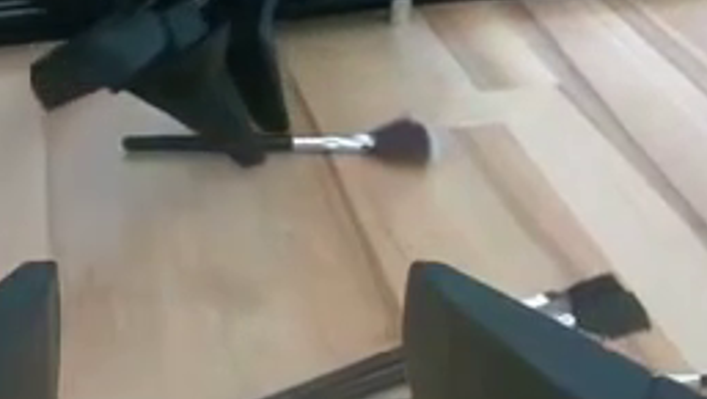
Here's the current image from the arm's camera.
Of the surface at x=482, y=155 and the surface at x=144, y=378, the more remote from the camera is the surface at x=482, y=155.
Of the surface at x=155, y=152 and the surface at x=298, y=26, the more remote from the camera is the surface at x=298, y=26.
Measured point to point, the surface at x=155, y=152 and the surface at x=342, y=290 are 12.5 cm apart.
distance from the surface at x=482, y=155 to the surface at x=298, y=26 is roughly 15.1 cm
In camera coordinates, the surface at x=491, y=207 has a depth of 42.0 cm.
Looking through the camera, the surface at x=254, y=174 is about 42.5 cm away.
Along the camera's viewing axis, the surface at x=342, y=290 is 37.0 cm out.
